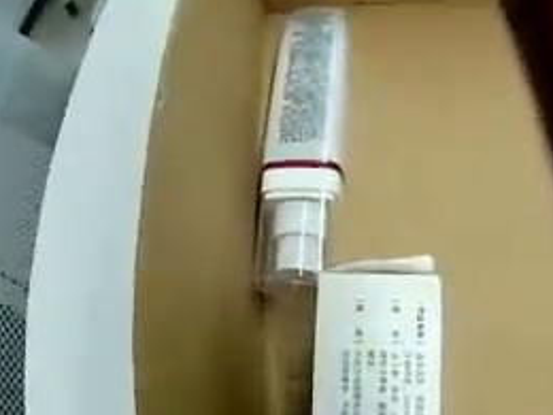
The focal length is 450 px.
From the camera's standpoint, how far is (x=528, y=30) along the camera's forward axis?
189mm

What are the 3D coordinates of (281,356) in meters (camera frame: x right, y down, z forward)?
(0.001, 0.053, 0.155)

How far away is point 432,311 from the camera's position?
0.291 ft

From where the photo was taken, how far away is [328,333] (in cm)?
9.2

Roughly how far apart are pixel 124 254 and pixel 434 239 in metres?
0.13

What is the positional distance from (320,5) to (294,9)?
0.01 m

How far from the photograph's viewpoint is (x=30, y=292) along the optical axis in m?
0.20

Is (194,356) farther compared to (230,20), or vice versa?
(230,20)

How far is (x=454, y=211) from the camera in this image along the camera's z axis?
0.16m

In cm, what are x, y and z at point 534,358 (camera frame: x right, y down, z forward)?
(9.0, 5.3, 13.3)

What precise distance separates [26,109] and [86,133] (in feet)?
0.18

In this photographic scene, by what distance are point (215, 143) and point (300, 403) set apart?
92 millimetres

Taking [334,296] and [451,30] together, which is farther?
[451,30]

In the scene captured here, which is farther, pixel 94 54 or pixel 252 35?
pixel 94 54

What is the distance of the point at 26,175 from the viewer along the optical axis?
24.2 cm

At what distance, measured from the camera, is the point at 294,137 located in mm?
155

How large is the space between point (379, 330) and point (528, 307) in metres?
0.09

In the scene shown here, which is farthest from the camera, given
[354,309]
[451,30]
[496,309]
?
[451,30]

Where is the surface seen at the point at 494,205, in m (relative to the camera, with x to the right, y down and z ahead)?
(0.083, -0.002, 0.159)

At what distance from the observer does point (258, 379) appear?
0.15 meters

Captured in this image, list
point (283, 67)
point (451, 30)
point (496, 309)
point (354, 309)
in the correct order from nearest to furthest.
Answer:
point (354, 309) → point (496, 309) → point (283, 67) → point (451, 30)

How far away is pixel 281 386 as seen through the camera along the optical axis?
5.94 inches

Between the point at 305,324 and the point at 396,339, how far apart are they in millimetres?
72
